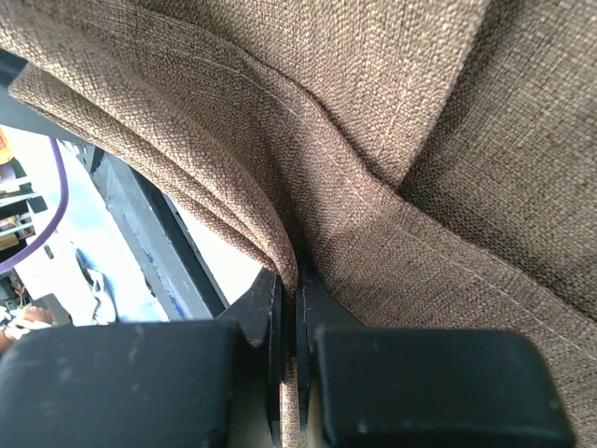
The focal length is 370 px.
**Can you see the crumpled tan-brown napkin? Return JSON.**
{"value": true}

